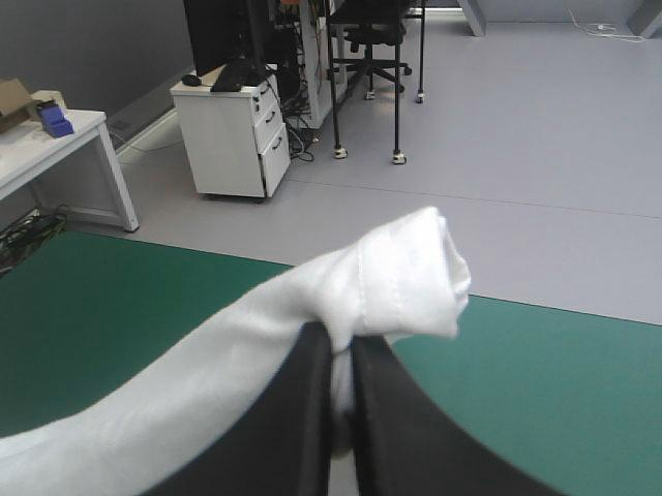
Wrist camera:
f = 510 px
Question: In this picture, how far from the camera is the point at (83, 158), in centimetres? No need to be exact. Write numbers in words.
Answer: Two hundred thirty-five centimetres.

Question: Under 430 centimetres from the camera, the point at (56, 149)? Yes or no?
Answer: Yes.

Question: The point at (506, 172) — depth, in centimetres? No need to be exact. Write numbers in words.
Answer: Two hundred seventy-one centimetres.

